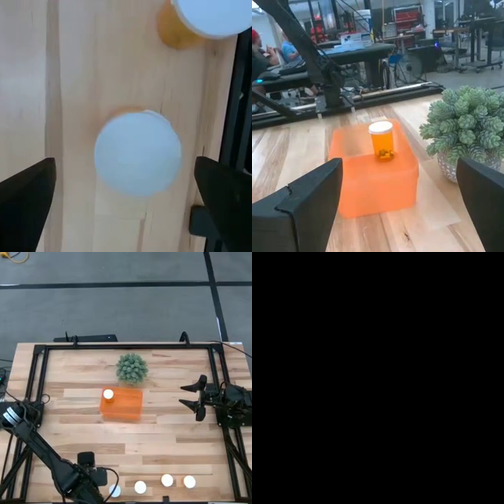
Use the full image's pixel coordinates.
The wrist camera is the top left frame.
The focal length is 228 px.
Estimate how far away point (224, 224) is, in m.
0.085
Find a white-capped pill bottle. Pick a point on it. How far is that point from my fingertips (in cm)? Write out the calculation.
Where the fingertips would meet: pixel (128, 168), depth ≈ 11.0 cm
White-capped pill bottle: pixel (137, 152), depth ≈ 11.2 cm
Forward = object depth - fingertip depth = 11.2 - 11.0 = 0.2 cm
Right of the fingertips ≈ 0.5 cm
Down from the fingertips ≈ -0.8 cm
Total distance = sqrt(forward^2 + right^2 + down^2) = sqrt(0.2^2 + 0.5^2 + (-0.8)^2) = 1.0 cm
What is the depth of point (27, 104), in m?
0.176
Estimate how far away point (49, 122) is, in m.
0.178
